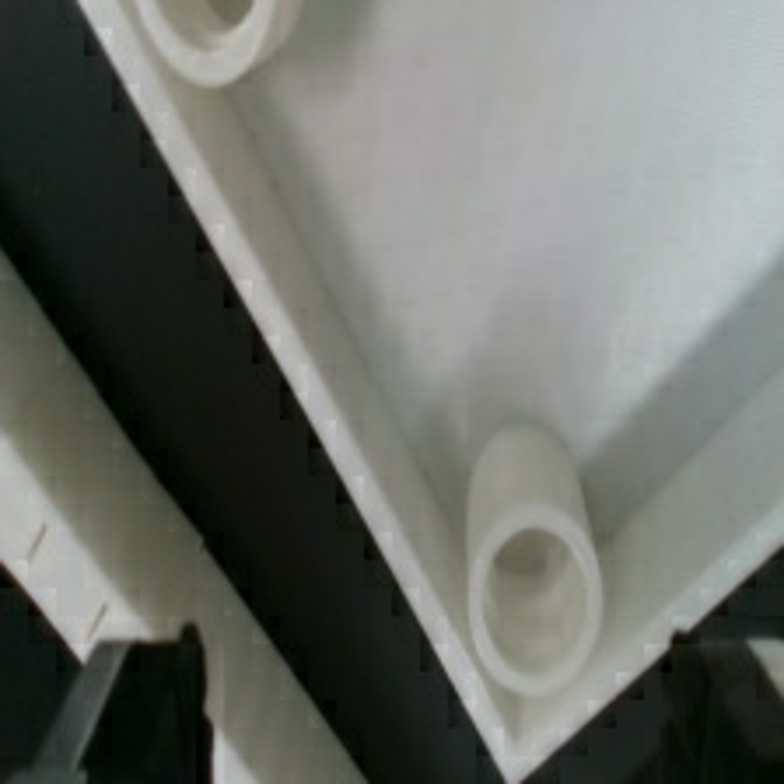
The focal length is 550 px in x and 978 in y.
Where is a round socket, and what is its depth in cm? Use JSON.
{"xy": [533, 561], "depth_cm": 16.4}
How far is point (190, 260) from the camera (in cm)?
15.3
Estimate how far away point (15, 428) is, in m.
0.142
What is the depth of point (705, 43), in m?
0.126
